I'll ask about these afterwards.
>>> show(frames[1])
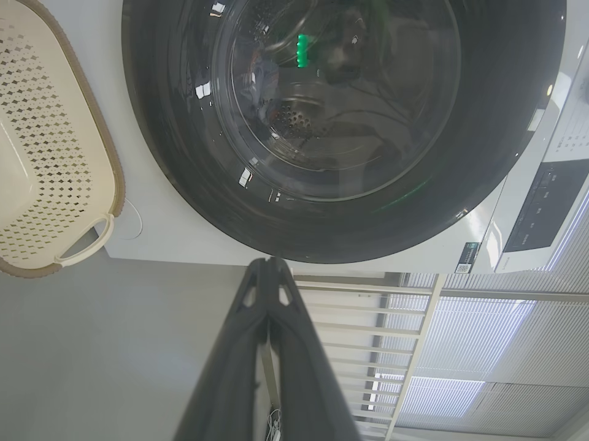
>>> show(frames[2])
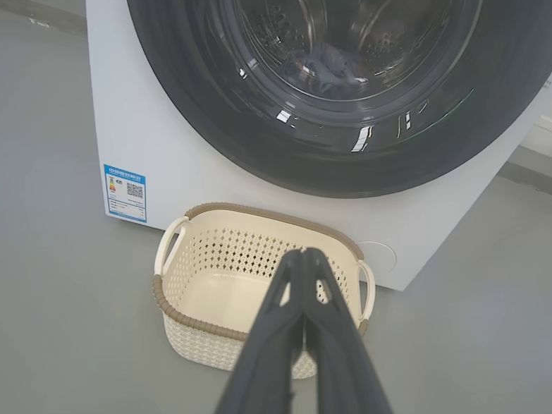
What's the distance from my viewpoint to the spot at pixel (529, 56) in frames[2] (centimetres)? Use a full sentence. The spot at pixel (529, 56) in frames[2] has a depth from the camera of 32.7 cm.
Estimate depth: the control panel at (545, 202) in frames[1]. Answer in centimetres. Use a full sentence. The z-distance from the camera to the control panel at (545, 202) in frames[1] is 41.5 cm.
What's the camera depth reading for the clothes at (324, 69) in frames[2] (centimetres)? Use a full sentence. The camera is separated from the clothes at (324, 69) in frames[2] by 42.7 cm.
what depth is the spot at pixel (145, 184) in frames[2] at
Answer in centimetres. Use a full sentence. The z-distance from the camera to the spot at pixel (145, 184) in frames[2] is 56.2 cm.
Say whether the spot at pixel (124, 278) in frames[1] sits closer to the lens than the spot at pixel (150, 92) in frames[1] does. nope
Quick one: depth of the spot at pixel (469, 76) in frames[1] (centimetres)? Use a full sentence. From the lens, the spot at pixel (469, 76) in frames[1] is about 32.6 cm away.
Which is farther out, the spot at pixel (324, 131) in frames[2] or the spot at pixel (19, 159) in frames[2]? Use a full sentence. Of the pair the spot at pixel (324, 131) in frames[2] and the spot at pixel (19, 159) in frames[2], the one farther out is the spot at pixel (19, 159) in frames[2].
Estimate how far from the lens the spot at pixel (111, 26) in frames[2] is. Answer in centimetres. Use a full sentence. Judging by eye, the spot at pixel (111, 26) in frames[2] is 41.4 cm from the camera.
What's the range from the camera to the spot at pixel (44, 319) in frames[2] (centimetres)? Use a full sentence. From the lens, the spot at pixel (44, 319) in frames[2] is about 49.0 cm away.
